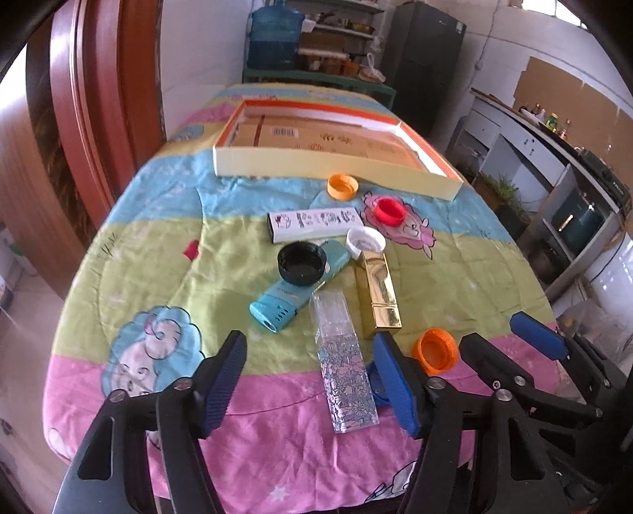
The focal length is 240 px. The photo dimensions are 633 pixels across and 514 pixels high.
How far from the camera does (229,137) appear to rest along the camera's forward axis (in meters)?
0.264

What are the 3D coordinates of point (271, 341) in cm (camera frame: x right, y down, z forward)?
(-2.3, 4.1, 13.7)

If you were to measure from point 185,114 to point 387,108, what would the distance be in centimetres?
116.0

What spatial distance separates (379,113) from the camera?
0.529 m

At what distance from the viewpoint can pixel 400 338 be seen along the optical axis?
0.490ft

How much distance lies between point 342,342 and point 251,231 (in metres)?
0.111

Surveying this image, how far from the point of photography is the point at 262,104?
350 mm

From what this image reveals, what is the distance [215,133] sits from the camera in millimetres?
299

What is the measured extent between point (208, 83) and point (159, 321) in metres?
0.594

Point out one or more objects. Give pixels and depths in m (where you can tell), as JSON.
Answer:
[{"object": "teal case", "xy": [292, 297], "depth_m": 0.147}, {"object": "gold box", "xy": [377, 292], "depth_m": 0.148}, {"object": "black cap", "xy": [302, 262], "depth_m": 0.158}, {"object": "white printed box", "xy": [314, 223], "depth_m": 0.190}, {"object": "clear floral box", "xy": [344, 367]}]

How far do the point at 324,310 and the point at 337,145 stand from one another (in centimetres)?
25.8

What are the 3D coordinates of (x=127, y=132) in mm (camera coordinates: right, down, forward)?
(-227, -171, 200)

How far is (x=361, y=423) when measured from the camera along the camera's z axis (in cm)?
9.8

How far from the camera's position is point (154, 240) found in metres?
0.165

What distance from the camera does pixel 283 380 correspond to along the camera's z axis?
0.404 feet

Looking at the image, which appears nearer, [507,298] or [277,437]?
[277,437]

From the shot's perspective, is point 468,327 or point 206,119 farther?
point 206,119

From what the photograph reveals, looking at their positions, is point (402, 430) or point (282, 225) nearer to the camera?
point (402, 430)
